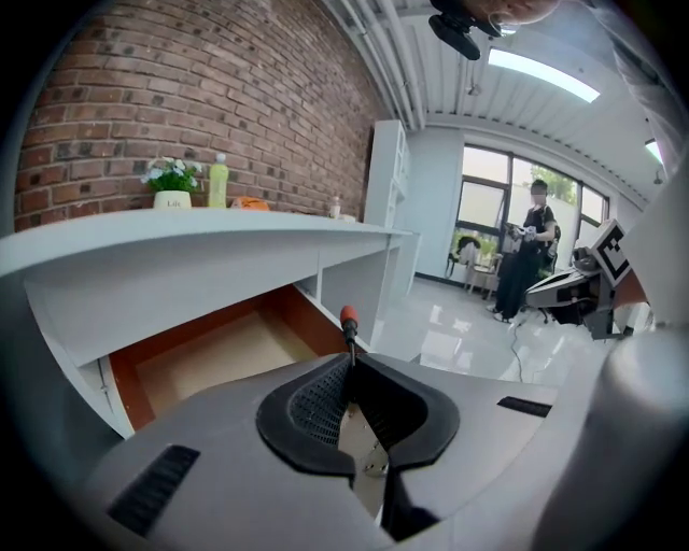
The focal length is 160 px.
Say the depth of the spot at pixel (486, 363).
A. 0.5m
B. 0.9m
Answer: B. 0.9m
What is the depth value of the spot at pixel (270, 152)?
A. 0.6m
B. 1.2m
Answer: A. 0.6m
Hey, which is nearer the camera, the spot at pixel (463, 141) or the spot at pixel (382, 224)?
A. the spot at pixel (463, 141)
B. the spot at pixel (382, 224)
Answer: B. the spot at pixel (382, 224)
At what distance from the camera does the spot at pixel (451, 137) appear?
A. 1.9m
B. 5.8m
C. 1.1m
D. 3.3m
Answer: A. 1.9m
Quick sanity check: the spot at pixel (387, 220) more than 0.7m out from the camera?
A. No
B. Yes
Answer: B. Yes
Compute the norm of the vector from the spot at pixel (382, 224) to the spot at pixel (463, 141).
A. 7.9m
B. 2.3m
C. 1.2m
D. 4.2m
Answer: B. 2.3m
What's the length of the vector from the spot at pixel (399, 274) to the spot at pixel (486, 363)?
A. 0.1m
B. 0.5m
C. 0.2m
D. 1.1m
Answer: D. 1.1m
